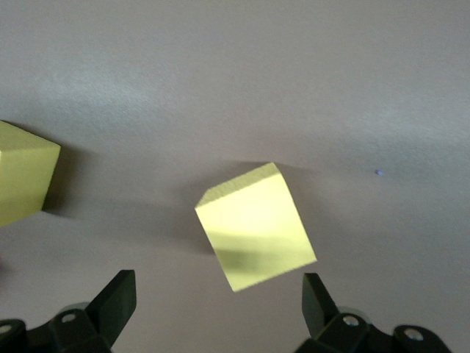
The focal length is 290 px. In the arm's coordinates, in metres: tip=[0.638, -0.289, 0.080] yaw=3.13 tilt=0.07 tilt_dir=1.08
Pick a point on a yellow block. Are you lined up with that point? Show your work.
Yellow block: pixel (248, 215)
Going straight down, the gripper lands at: (223, 267)
Offset right in the picture ≈ 0.018 m
Offset up in the picture ≈ 0.036 m
Picture right, in the arm's axes = (cos(yaw), sin(yaw)) = (cos(3.13), sin(3.13)) = (-1.000, 0.012)
Picture up, in the arm's axes = (-sin(yaw), cos(yaw)) = (-0.012, -1.000)
Move = offset right · picture right + offset up · picture up = 0.018 · (-1.000, 0.012) + 0.036 · (-0.012, -1.000) = (-0.018, -0.036) m
Goal = tip + move = (0.638, -0.289) + (-0.018, -0.036) = (0.620, -0.325) m
Distance to move = √((-0.018)² + (-0.036)²) = 0.040 m
Lined up (within 0.02 m)? 0.040 ≥ 0.02, so no
